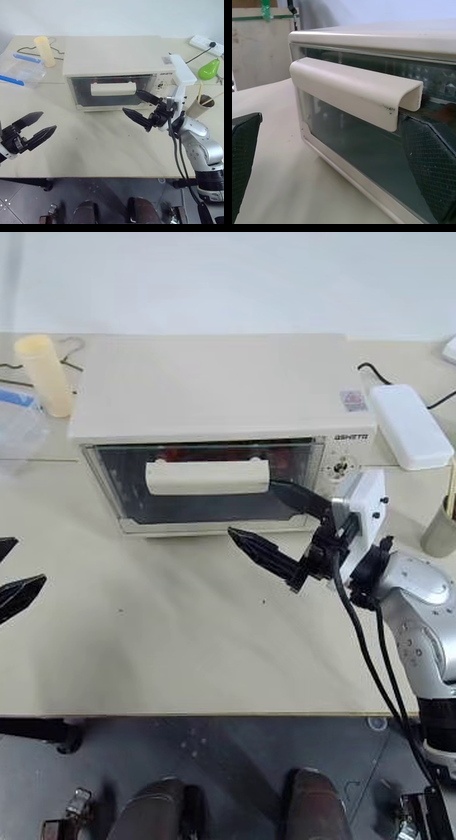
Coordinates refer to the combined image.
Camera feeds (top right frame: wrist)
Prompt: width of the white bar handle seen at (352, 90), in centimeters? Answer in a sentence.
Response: The estimated width of the white bar handle seen at (352, 90) is 3 centimeters.

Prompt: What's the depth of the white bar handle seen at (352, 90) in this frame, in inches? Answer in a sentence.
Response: The z-distance from the camera to the white bar handle seen at (352, 90) is 5 inches.

